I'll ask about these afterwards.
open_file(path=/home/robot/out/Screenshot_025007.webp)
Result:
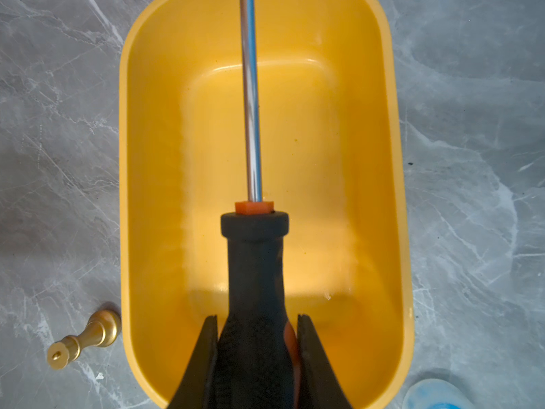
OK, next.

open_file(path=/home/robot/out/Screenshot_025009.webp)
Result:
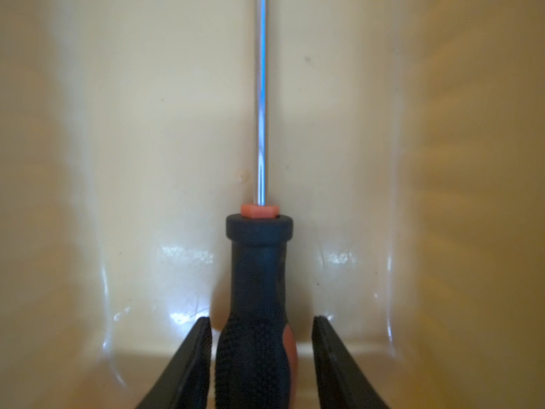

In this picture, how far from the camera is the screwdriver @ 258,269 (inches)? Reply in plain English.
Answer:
I'd say 3.0 inches.
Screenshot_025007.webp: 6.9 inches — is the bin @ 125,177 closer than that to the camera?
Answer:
Yes.
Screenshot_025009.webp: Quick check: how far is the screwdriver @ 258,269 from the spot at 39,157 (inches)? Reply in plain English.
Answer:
Looks like 3.5 inches.
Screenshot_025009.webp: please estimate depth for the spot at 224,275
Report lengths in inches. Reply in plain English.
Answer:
Close to 4.0 inches.
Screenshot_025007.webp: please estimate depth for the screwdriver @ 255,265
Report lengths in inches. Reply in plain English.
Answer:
About 3.0 inches.
